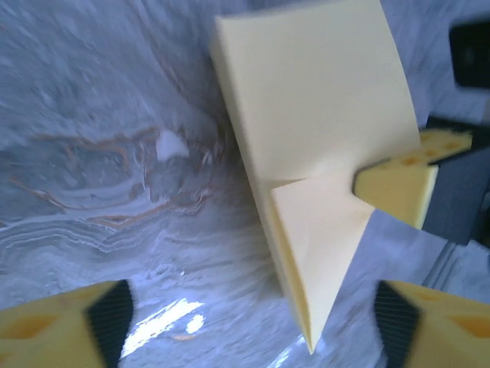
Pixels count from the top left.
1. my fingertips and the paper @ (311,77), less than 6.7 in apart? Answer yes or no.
yes
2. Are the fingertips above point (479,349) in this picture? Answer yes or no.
yes
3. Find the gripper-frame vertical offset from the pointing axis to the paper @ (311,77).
up by 2.1 in
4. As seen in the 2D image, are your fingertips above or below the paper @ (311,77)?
below
